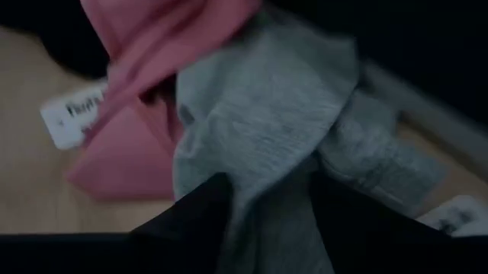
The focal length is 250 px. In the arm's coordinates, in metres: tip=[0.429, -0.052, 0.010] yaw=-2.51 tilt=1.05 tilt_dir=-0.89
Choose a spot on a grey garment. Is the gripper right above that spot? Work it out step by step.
Grey garment: pixel (267, 129)
Going straight down, the gripper lands at: (269, 179)
Offset right in the picture ≈ 0.000 m
Offset up in the picture ≈ 0.017 m
Picture right, in the arm's axes = (cos(yaw), sin(yaw)) = (cos(-2.51), sin(-2.51)) = (-0.807, -0.590)
Picture up, in the arm's axes = (-sin(yaw), cos(yaw)) = (0.590, -0.807)
Move = offset right × picture right + offset up × picture up = 0.000 × (-0.807, -0.590) + 0.017 × (0.590, -0.807) = (0.010, -0.014) m
Target = tip + move = (0.429, -0.052) + (0.010, -0.014) = (0.439, -0.066) m
Length of the move = √(0.010² + (-0.014)²) = 0.017 m
Lined up (within 0.02 m)? 0.017 < 0.02, so yes
